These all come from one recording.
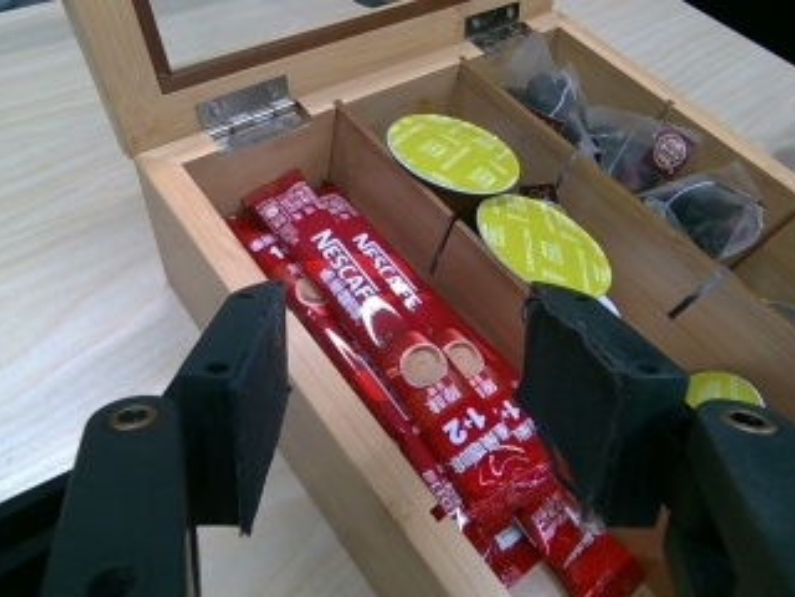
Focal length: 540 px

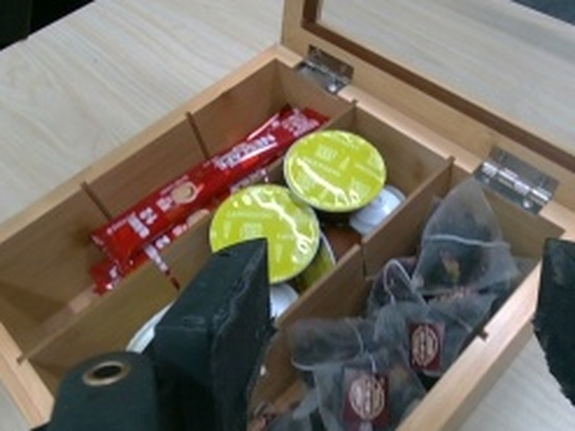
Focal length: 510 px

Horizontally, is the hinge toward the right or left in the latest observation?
Right
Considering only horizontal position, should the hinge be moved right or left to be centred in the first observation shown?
Right
